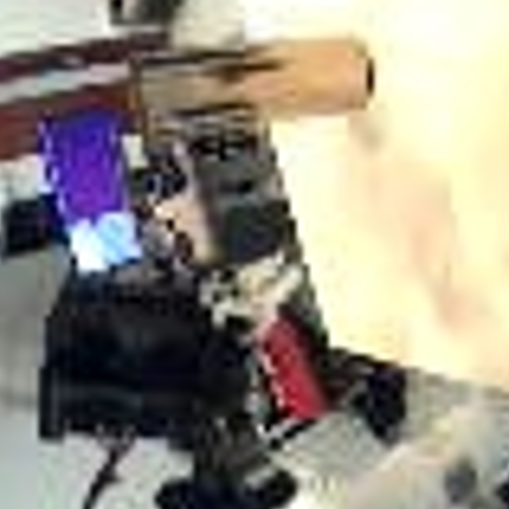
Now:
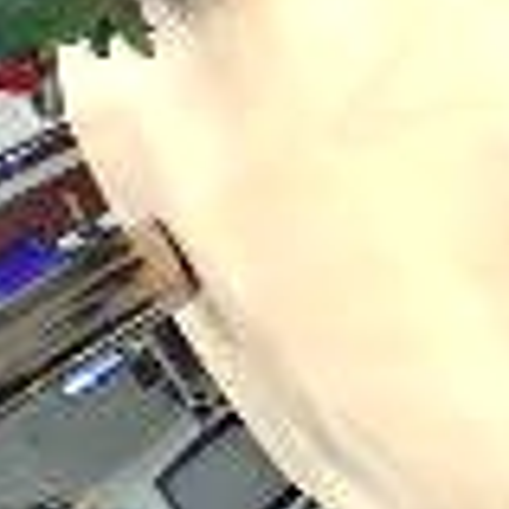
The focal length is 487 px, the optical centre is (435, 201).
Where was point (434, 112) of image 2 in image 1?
out of view
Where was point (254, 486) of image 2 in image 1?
hidden
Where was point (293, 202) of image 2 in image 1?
out of view
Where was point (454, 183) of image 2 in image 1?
out of view
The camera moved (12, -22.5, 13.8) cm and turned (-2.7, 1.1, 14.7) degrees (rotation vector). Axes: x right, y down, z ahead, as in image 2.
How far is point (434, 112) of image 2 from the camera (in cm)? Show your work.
Match in image 1: out of view, so can't triangulate
Depth ≈ 14.2 cm
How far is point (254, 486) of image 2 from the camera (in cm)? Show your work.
Match in image 1: hidden, so can't triangulate
Depth ≈ 176.7 cm
